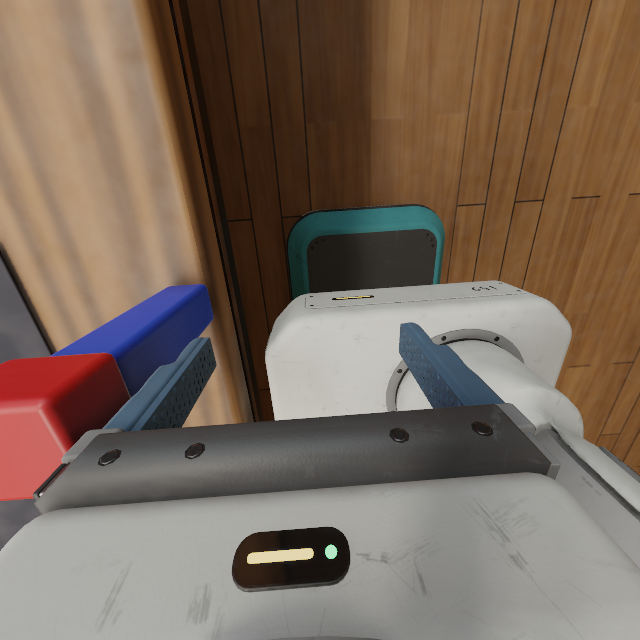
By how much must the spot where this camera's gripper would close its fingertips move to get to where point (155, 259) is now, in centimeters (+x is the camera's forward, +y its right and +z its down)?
(6.8, -13.2, -6.6)

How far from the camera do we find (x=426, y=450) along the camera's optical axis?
2.47 inches

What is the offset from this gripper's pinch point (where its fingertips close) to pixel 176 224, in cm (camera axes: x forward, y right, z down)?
(5.7, -10.9, -9.2)

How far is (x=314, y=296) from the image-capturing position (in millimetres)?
334

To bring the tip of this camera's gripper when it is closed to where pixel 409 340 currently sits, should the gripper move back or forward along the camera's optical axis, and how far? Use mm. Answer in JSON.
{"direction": "back", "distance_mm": 19}

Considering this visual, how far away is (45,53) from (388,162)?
34.05 inches

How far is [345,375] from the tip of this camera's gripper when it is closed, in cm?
15.8

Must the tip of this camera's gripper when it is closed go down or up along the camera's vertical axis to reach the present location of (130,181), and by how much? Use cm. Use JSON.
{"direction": "up", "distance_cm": 12.0}

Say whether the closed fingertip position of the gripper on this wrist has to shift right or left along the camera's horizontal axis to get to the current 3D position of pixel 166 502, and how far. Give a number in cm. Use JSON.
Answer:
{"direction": "left", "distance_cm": 2.4}

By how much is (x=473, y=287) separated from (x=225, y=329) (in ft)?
0.950

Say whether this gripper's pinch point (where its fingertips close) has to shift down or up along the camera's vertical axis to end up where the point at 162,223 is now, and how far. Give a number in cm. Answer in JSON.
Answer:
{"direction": "up", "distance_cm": 9.3}

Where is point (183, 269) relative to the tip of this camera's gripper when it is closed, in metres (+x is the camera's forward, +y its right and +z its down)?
(0.072, -0.110, -0.058)

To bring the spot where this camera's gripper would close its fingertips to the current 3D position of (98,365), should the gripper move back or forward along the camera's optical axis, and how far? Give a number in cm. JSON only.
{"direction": "back", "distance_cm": 5.4}

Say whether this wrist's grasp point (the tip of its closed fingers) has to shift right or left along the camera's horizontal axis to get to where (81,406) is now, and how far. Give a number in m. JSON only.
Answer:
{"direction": "left", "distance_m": 0.079}

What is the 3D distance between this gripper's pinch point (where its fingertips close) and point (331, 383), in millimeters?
162

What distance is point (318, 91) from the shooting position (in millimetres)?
791

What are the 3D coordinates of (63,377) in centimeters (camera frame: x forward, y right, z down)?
(9.9, -9.4, 2.1)

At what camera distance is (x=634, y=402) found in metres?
1.313

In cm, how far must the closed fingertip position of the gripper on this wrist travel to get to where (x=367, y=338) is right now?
14.1

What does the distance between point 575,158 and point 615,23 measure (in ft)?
1.074
